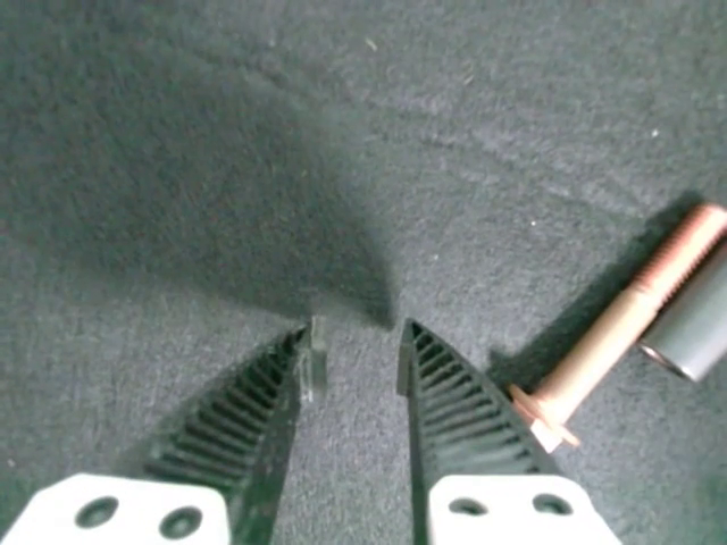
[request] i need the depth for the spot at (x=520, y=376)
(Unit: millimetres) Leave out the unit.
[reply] 137
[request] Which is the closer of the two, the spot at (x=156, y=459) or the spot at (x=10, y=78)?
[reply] spot at (x=156, y=459)
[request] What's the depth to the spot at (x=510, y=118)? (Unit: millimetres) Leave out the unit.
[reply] 127
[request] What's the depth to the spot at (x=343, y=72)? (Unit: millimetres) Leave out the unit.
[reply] 125
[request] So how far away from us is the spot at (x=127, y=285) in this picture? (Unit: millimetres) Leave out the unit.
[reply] 131
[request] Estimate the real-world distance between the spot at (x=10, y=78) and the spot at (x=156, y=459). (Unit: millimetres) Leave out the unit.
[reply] 101
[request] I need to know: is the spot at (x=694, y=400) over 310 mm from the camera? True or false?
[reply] false
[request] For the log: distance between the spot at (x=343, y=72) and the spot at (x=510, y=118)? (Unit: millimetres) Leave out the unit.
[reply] 43
